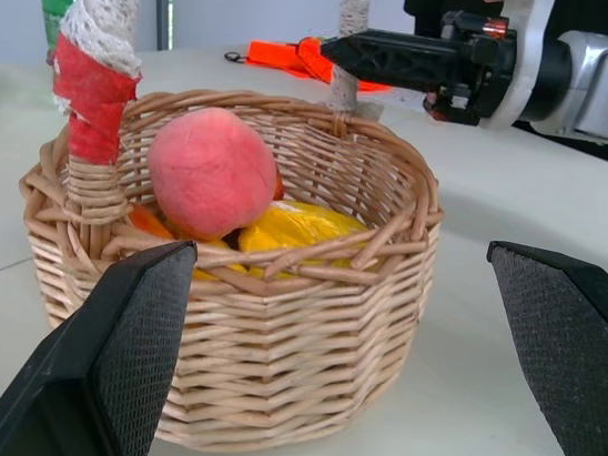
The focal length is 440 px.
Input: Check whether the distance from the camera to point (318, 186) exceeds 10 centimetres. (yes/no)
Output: Yes.
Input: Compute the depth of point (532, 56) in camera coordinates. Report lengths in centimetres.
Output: 22.8 centimetres from the camera.
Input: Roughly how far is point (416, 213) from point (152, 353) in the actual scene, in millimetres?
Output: Just about 133 millimetres.
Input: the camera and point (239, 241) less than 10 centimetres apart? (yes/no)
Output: No.
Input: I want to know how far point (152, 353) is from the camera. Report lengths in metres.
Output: Maybe 0.077 metres.
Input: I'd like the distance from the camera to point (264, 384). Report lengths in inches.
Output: Depth: 6.7 inches.
